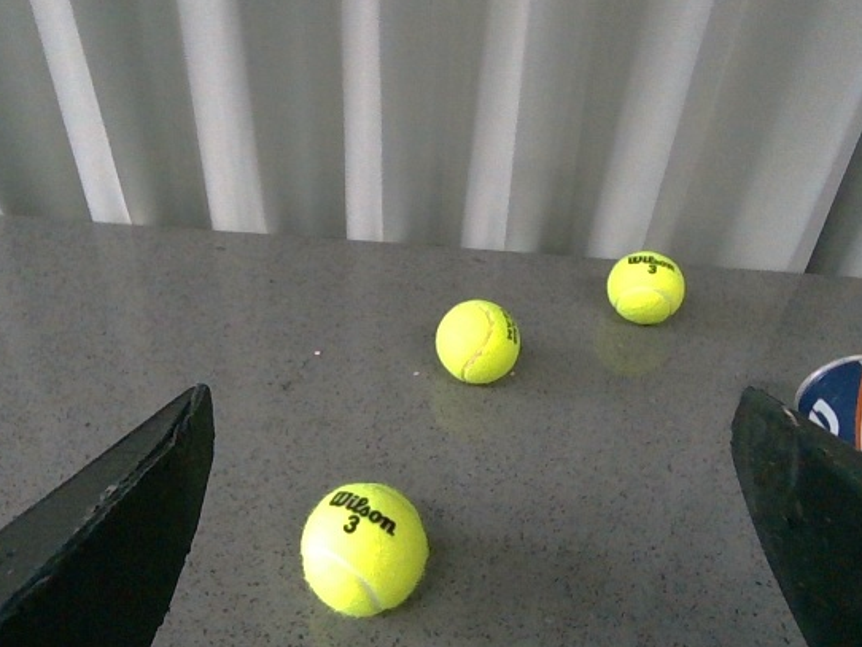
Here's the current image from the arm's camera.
width (the ball at (363, 541)) - 2.6 inches
the can depth estimate - 14.3 inches
the ball at (363, 541) range from camera - 12.6 inches
